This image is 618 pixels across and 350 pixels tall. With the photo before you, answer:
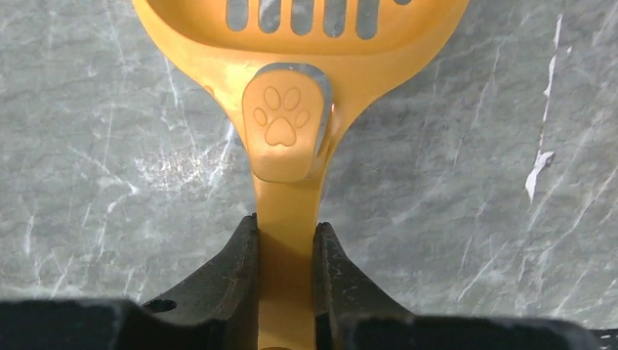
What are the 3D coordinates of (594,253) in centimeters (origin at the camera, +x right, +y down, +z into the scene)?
(19.1, 5.3, 27.8)

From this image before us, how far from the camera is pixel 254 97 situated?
0.108 m

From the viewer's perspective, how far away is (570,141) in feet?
0.826

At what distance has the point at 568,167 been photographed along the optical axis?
0.257 metres

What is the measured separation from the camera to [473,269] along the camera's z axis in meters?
0.278

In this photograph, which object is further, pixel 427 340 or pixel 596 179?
pixel 596 179

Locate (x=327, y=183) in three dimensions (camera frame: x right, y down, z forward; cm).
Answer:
(1.1, 0.5, 25.4)

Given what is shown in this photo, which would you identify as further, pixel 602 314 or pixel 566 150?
pixel 602 314

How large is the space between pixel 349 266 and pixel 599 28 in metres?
0.226

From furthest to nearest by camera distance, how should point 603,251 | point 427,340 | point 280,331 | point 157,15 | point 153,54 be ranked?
point 603,251 → point 153,54 → point 280,331 → point 157,15 → point 427,340

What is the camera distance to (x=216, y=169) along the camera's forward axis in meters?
0.249

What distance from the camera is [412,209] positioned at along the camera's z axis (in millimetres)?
262

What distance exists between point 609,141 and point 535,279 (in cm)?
10.0

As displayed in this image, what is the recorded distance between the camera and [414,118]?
0.800 ft

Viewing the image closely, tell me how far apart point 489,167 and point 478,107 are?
0.039 meters

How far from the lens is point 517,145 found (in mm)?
251

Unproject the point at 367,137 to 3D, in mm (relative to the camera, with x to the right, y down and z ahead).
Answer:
(34, -22, 246)

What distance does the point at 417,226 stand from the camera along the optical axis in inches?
10.47

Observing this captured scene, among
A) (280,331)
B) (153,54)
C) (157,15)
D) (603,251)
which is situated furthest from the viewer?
(603,251)

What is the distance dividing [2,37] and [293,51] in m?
0.179

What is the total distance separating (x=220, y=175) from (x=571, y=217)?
8.84 inches

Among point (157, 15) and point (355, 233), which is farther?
point (355, 233)

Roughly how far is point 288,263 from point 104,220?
17.3cm
